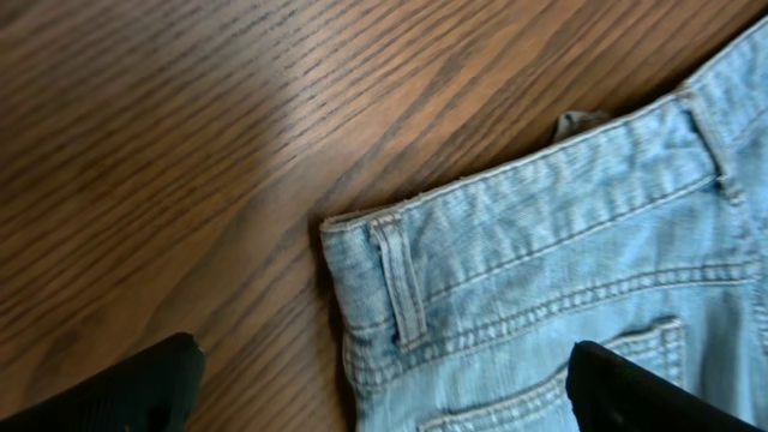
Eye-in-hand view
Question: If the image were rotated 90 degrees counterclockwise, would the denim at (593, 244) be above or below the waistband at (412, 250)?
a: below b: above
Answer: b

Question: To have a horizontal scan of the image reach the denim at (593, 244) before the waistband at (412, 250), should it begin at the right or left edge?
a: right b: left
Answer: a

